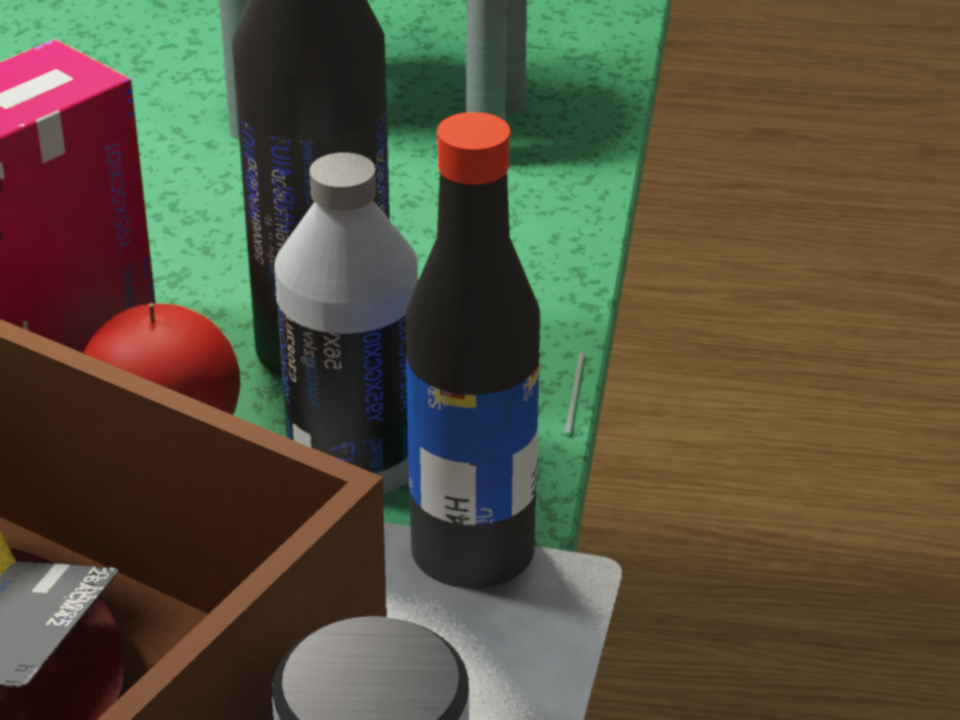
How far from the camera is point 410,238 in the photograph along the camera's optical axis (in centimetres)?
122.0

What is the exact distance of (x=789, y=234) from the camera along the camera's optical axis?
2.815 m

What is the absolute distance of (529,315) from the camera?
903mm

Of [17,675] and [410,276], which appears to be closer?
[17,675]

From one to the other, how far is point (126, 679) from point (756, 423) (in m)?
1.635

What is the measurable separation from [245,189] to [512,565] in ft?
0.801

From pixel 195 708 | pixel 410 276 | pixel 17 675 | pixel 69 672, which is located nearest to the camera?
pixel 195 708

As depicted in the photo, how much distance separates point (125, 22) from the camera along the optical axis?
1440 mm

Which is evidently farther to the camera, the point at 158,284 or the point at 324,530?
the point at 158,284

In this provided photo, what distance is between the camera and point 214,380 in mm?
1018

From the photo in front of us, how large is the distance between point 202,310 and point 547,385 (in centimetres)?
20.4

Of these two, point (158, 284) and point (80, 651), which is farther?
point (158, 284)

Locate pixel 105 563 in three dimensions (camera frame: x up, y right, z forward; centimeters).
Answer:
(-9.7, -17.8, 98.1)

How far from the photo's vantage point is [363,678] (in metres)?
0.774

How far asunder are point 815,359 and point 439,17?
124.6 centimetres

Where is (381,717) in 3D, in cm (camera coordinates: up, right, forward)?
(-13.1, -3.6, 75.8)

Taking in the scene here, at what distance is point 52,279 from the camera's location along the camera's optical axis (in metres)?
1.056

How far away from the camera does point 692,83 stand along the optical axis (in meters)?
3.155

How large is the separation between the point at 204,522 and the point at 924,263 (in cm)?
198.4

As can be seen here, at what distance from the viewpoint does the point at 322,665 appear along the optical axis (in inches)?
30.68

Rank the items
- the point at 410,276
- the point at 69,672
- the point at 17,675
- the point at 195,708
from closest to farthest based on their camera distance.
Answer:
the point at 195,708
the point at 17,675
the point at 69,672
the point at 410,276

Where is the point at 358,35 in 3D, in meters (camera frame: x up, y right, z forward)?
(0.157, -0.059, 1.002)

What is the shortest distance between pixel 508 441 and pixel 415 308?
0.248 feet
